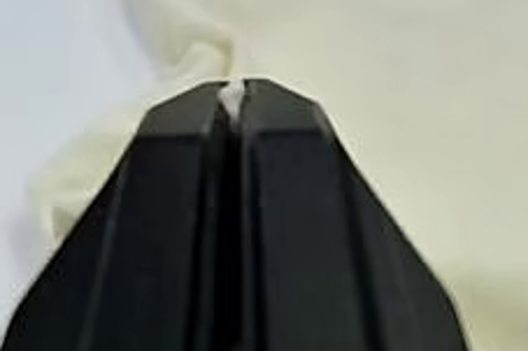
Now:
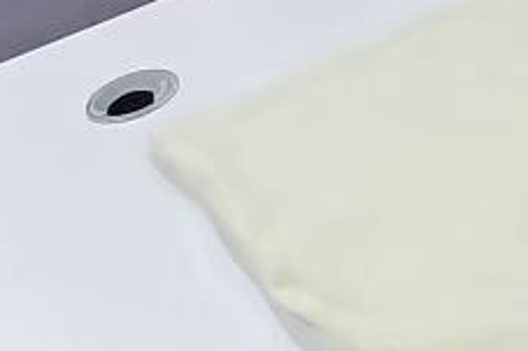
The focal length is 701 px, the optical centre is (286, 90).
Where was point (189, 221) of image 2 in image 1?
out of view
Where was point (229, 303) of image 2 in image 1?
out of view
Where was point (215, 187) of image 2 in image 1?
out of view
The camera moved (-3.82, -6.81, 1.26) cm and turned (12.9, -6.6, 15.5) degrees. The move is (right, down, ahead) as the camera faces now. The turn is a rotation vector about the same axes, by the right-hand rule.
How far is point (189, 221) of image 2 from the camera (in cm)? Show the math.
Match in image 1: out of view, so can't triangulate
Estimated depth: about 35.0 cm
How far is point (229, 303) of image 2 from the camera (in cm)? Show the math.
Match in image 1: out of view, so can't triangulate
Estimated depth: about 29.1 cm
